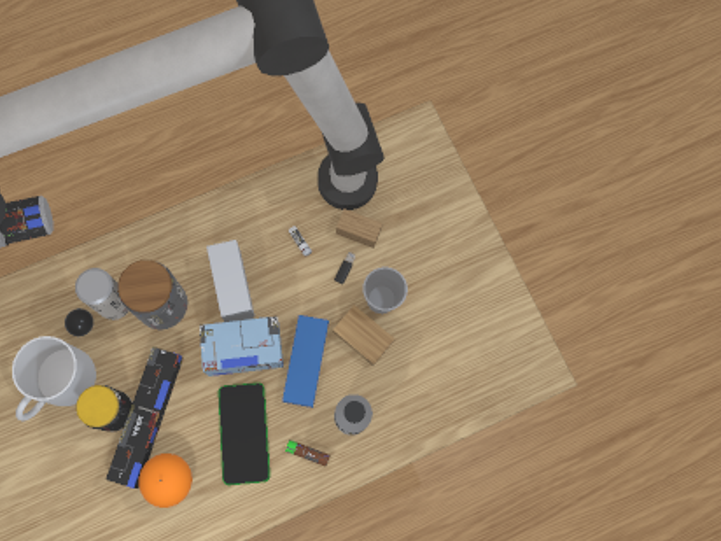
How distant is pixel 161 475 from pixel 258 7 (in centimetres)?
70.0

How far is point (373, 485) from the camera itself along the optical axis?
7.312ft

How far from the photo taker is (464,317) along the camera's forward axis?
1368 mm

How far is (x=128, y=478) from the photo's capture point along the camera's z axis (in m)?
1.253

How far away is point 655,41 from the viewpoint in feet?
8.368

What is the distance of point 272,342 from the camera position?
50.18 inches

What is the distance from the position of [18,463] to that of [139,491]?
18.5 cm

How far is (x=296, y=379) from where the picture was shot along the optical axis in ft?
4.292

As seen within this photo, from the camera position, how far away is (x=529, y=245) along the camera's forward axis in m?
2.391

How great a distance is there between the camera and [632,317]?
2.358 m

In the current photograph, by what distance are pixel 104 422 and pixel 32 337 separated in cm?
22.5

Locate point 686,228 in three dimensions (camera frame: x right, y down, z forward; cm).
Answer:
(90.2, -11.7, 242.2)

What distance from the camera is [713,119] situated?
250.1 centimetres

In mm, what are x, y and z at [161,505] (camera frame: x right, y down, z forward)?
(-281, 331, 1235)

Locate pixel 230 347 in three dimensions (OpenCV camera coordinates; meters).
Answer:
(-0.191, 0.112, 1.270)

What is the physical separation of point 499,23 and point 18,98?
193.3 centimetres
